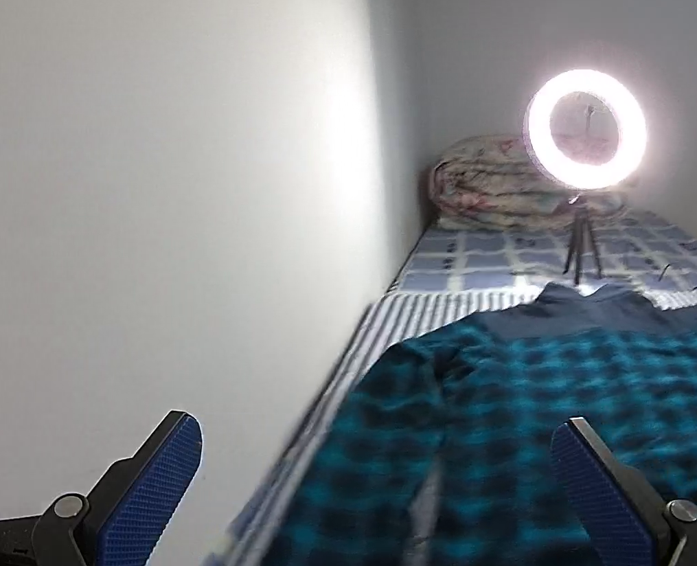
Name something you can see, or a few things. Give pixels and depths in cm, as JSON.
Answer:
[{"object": "white wall", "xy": [95, 207], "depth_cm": 25.0}, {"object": "dark navy collar", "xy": [589, 303], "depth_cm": 69.8}]

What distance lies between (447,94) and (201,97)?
1.442m

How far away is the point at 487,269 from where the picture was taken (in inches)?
39.89

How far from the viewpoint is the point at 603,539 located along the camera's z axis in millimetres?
69

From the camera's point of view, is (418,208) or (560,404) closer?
(560,404)

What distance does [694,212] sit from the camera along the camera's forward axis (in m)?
1.394

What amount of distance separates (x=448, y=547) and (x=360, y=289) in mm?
546

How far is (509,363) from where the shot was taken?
0.571m

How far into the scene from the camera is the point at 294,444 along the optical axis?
491 mm

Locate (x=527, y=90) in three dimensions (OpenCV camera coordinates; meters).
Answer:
(0.710, -0.787, 1.453)

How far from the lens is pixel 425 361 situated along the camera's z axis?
0.550 meters

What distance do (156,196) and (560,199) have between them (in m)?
1.280

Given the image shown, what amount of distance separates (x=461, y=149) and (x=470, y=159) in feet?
0.168

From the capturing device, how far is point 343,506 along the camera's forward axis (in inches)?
14.77

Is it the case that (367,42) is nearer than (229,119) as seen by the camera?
No

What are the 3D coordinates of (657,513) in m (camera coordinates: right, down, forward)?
(0.061, 0.045, 0.057)

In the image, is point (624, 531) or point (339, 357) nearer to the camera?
point (624, 531)

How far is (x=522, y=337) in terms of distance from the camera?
64.1 cm
